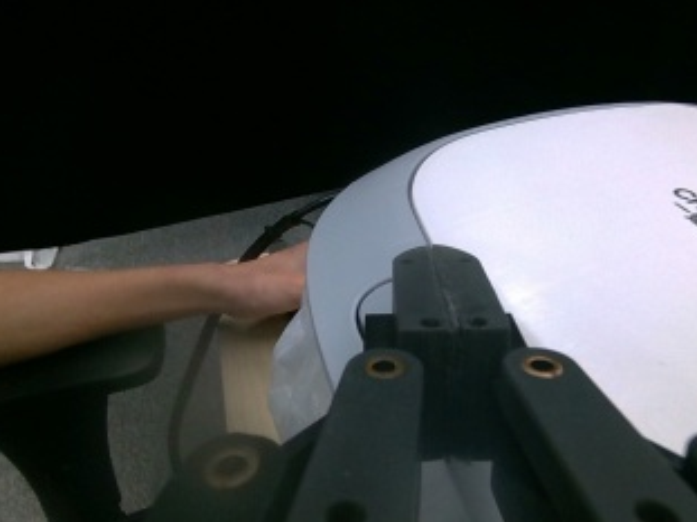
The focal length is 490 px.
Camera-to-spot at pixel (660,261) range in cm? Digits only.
12.2
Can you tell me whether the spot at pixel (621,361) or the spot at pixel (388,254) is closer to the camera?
spot at pixel (621,361)
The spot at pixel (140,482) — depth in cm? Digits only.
117.6
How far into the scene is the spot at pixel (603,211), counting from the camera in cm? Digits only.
15.2
